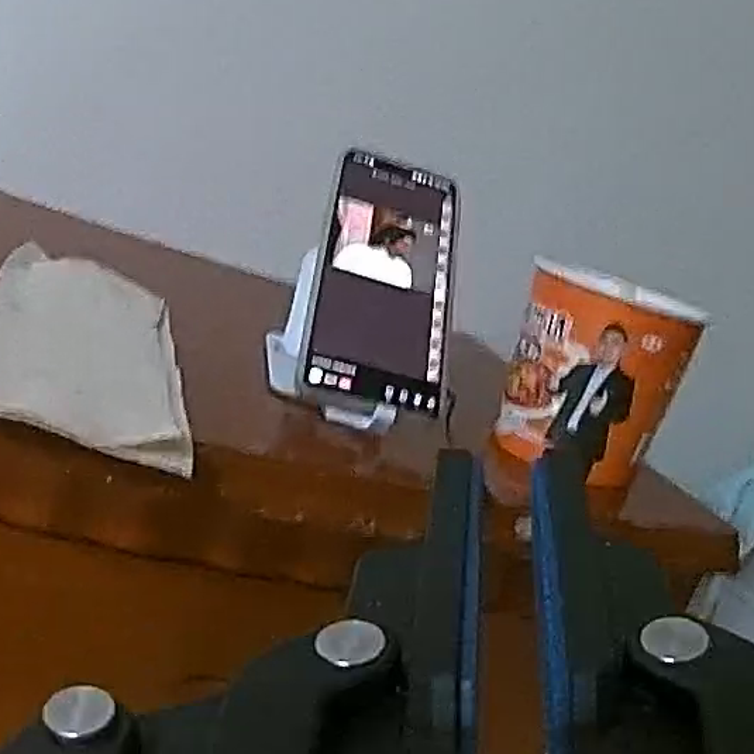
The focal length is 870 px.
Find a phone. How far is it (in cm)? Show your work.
Pixel: (386, 292)
Edge pixels: (317, 272), (450, 288)
Size in the image = √((450 - 317)² + (288 - 272)²) = 134 px
Physical size ≈ 7.3 cm
Distance from the camera = focal length · physical size / size in the image = 870 · 7.3 / 134 = 47.4 cm
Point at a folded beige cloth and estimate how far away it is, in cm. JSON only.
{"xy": [73, 361], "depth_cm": 33.7}
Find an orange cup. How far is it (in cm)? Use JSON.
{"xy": [596, 395], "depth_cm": 46.7}
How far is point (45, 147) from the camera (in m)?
0.638
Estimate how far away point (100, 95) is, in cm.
65.0
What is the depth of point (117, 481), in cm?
33.1
